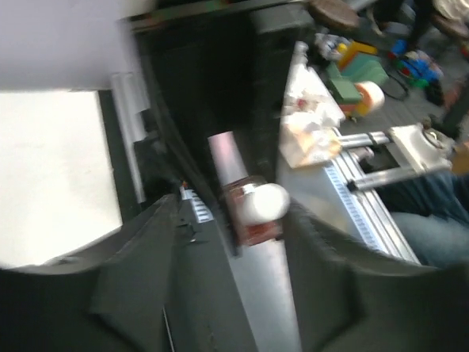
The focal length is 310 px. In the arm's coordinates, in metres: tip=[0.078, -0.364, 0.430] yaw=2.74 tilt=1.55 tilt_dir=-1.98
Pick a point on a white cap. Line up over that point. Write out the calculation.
White cap: at (265, 204)
Spot straight below the gripper: (139, 339)
Gap right in the image ≈ 0.011 m
Gap up in the image ≈ -0.008 m, after correcting for the viewing angle (in raw pixels, the point is above the landing spot)
Image right, in the arm's axes = (cos(yaw), sin(yaw)) = (cos(2.74), sin(2.74)) = (-0.920, 0.391)
Image up, in the arm's axes = (-sin(yaw), cos(yaw)) = (-0.391, -0.920)
Move = gap right × image right + gap up × image up = 0.011 × (-0.920, 0.391) + (-0.008) × (-0.391, -0.920) = (-0.007, 0.012) m
Target = tip + move = (0.078, -0.364) + (-0.007, 0.012) = (0.071, -0.352) m
Length of the move = √((-0.007)² + 0.012²) = 0.014 m
Lined up to begin with (within 0.02 m)? 0.014 < 0.02, so yes
